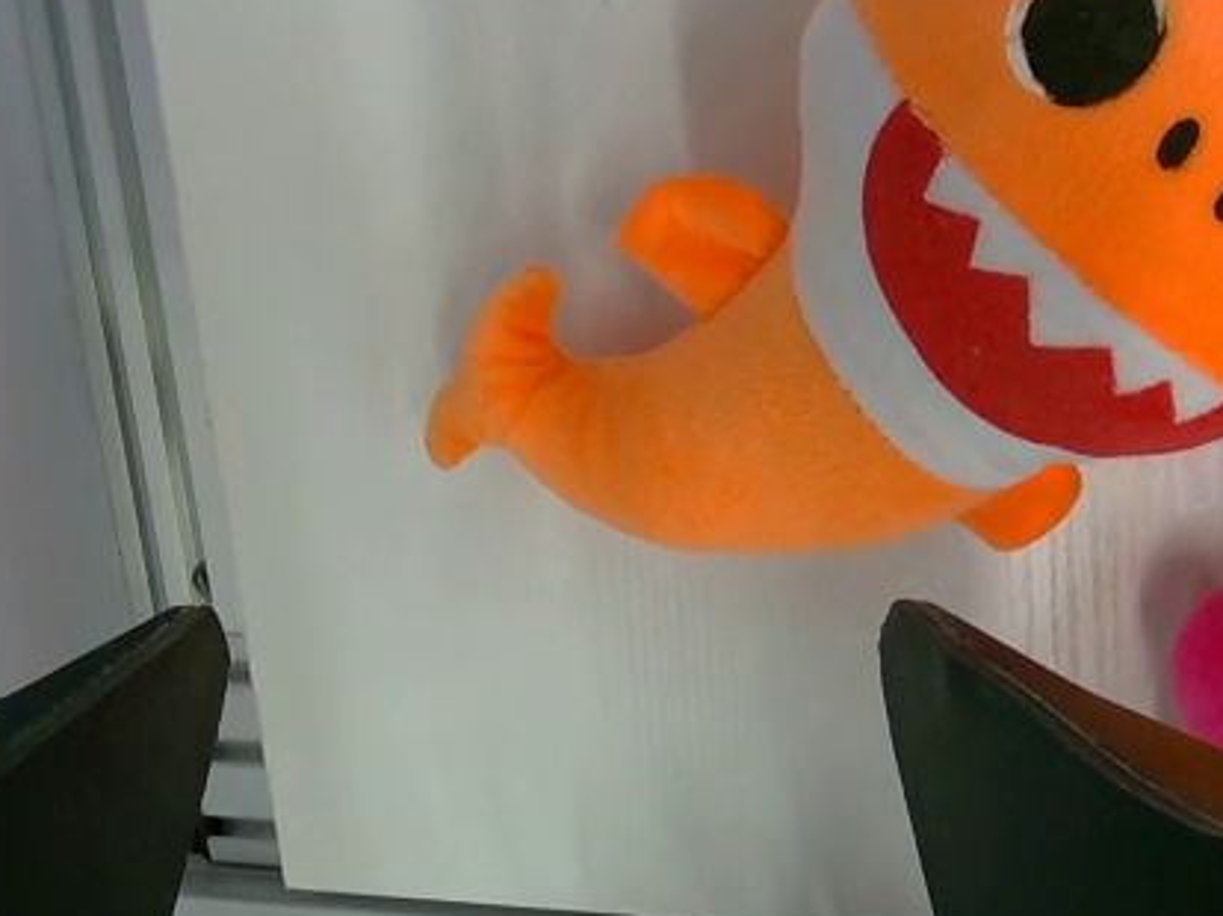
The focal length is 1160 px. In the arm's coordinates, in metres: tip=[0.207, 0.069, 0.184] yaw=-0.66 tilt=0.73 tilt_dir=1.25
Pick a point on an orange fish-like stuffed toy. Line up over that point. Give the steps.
Orange fish-like stuffed toy: pixel (1138, 87)
Where the gripper would land: (707, 476)
Offset right in the picture ≈ 0.075 m
Offset up in the picture ≈ 0.073 m
Picture right, in the arm's axes = (cos(yaw), sin(yaw)) = (cos(-0.66), sin(-0.66)) = (0.790, -0.613)
Picture up, in the arm's axes = (-sin(yaw), cos(yaw)) = (0.613, 0.790)
Move = offset right × picture right + offset up × picture up = 0.075 × (0.790, -0.613) + 0.073 × (0.613, 0.790) = (0.104, 0.012) m
Target = tip + move = (0.207, 0.069) + (0.104, 0.012) = (0.311, 0.081) m
Length of the move = √(0.104² + 0.012²) = 0.105 m
Lined up already (within 0.02 m)? 0.105 ≥ 0.02, so no
